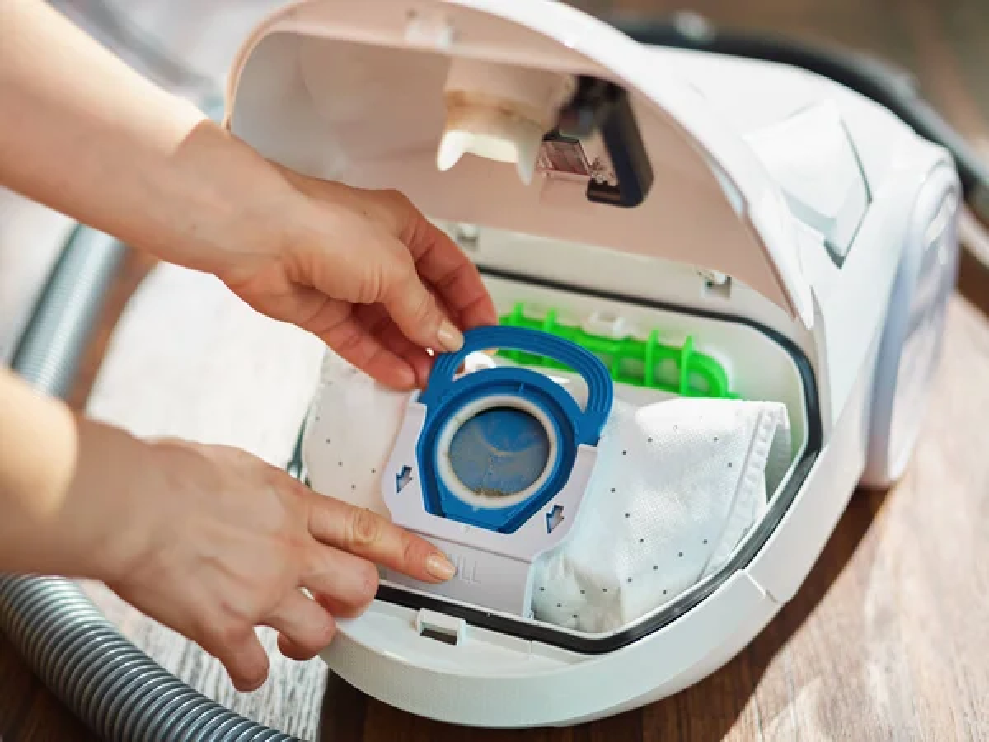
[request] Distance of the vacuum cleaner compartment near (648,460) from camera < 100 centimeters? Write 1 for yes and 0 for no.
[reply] 1
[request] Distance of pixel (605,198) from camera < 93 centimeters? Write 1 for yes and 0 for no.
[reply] 1
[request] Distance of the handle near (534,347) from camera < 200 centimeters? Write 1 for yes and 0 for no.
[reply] 1
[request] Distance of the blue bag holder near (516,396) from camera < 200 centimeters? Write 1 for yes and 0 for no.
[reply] 1
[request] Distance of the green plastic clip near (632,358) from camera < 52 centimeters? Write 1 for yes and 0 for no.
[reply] 0
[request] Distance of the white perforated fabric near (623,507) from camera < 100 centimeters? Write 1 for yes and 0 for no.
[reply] 1
